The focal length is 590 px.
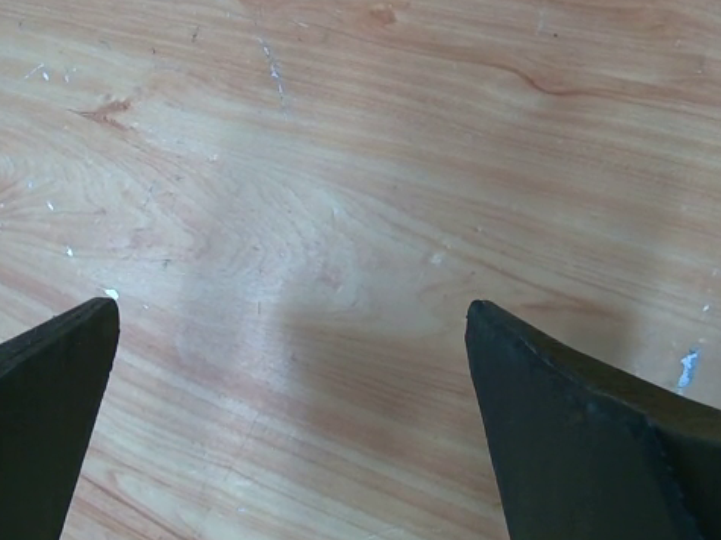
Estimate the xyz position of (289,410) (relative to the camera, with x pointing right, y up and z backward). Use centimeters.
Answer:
(-2.4, -4.7, -20.0)

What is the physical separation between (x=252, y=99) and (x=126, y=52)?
5.9 centimetres

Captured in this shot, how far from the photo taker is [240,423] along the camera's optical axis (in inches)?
8.01

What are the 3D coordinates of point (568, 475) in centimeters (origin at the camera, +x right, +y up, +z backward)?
(3.2, -3.2, -9.7)

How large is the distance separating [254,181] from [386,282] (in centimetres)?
5.9

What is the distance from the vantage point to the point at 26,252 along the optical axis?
0.227 metres

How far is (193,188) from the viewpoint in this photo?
8.31 inches

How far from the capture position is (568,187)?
18.2cm

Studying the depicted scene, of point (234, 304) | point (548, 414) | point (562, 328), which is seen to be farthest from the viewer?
point (234, 304)

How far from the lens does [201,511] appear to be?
0.675 feet

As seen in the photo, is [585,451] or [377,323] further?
[377,323]

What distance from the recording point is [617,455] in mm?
82

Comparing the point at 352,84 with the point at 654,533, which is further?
the point at 352,84

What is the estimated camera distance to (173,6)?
0.708ft

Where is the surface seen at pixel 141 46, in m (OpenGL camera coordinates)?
(-0.085, 0.087, -0.219)

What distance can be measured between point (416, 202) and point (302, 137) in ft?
0.151

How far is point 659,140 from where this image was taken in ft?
0.580

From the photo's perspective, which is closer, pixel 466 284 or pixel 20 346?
pixel 20 346

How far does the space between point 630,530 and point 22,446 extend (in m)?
0.095

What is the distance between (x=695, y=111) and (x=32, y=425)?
0.187 metres

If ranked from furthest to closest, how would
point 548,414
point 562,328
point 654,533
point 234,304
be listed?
1. point 234,304
2. point 562,328
3. point 548,414
4. point 654,533

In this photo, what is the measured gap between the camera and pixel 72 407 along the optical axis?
121 millimetres

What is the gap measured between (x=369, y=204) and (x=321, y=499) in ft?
0.322
